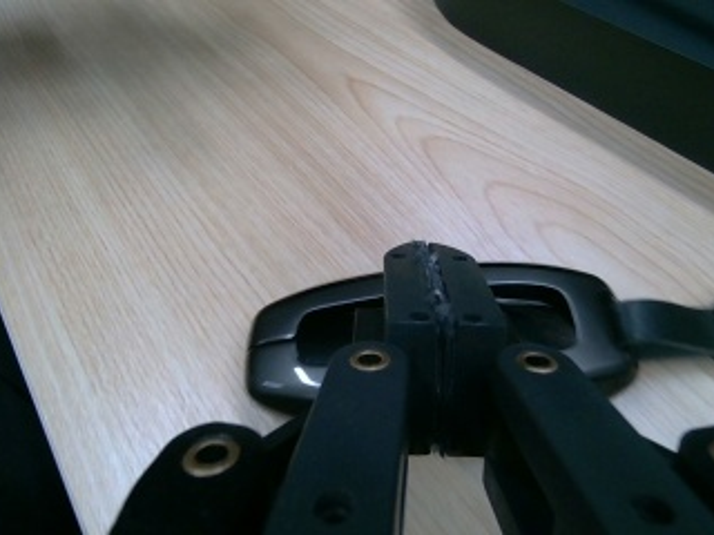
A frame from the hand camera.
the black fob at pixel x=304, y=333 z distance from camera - 4 in
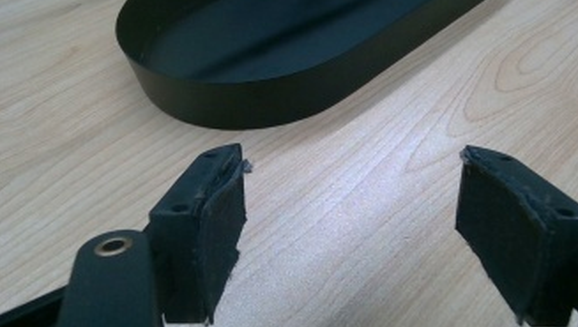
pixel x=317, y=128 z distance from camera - 8 in
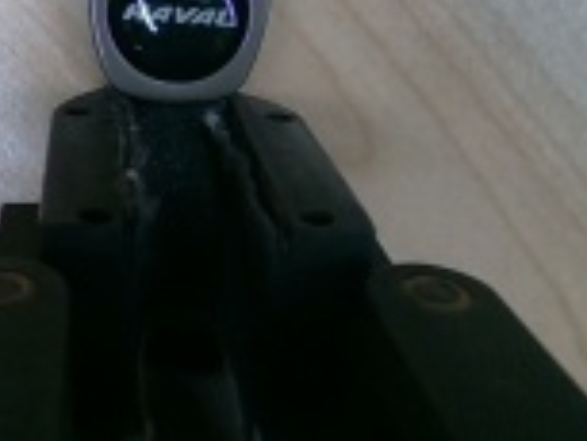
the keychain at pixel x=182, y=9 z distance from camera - 3 in
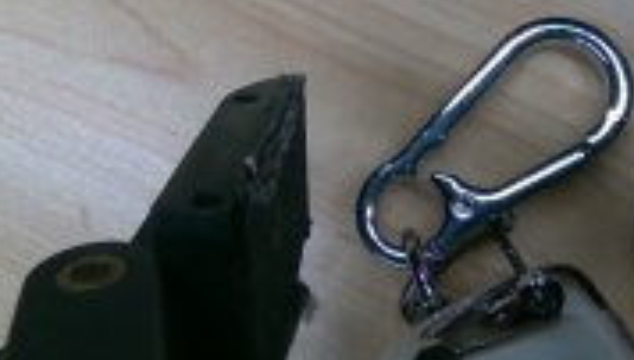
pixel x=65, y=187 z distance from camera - 5 in
